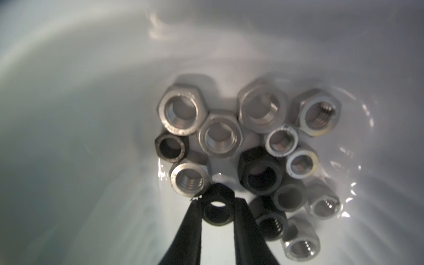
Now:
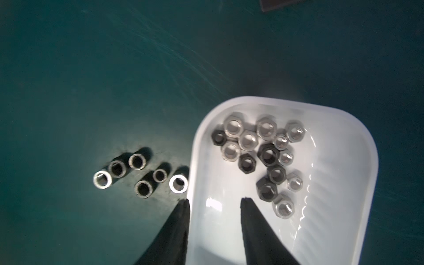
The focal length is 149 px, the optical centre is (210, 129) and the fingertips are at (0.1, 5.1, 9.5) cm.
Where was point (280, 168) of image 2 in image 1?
[293, 184]
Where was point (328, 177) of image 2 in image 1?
[392, 192]
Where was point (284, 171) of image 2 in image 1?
[300, 188]
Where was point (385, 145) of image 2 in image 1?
out of view
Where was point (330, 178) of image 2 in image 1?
[395, 196]
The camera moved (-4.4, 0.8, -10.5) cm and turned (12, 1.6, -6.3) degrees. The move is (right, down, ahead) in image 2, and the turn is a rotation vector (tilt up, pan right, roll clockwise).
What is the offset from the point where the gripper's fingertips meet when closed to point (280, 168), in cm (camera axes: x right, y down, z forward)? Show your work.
Same point in image 1: (293, 184)
Lens distortion: small
With the camera's turn undone = (293, 184) rotated by (-12, -1.6, 6.3) degrees = (288, 232)
Disparity in y = 232 - 168 = 64 px
Pixels from centre = 232 - 129 = 103 px
Depth = (focal length * move down - pixels from centre * move ahead) / disparity = (149 * 0.8 - 103 * (-10.5)) / 64 = (119.2 - (-1081.5)) / 64 = 1200.7 / 64 = 18.8 cm
Right of the camera ≈ 8.8 cm
Down from the camera ≈ 4.6 cm
Offset = (right, down, depth) - fingertips = (8.8, 4.6, 18.8) - (0.1, 5.1, 9.5) = (8.7, -0.5, 9.3) cm
Between the fingers? no
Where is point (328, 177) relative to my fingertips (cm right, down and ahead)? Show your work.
Same point in image 1: (392, 192)
Lens distortion: small
With the camera's turn undone = (392, 192) rotated by (-12, -1.6, 6.3) degrees = (395, 252)
Disparity in y = 252 - 177 = 75 px
Pixels from centre = 252 - 129 = 123 px
Depth = (focal length * move down - pixels from centre * move ahead) / disparity = (149 * 0.8 - 123 * (-10.5)) / 75 = (119.2 - (-1291.5)) / 75 = 1410.7 / 75 = 18.8 cm
Right of the camera ≈ 14.9 cm
Down from the camera ≈ 5.6 cm
Offset = (right, down, depth) - fingertips = (14.9, 5.6, 18.8) - (0.1, 5.1, 9.5) = (14.8, 0.5, 9.3) cm
Between the fingers? no
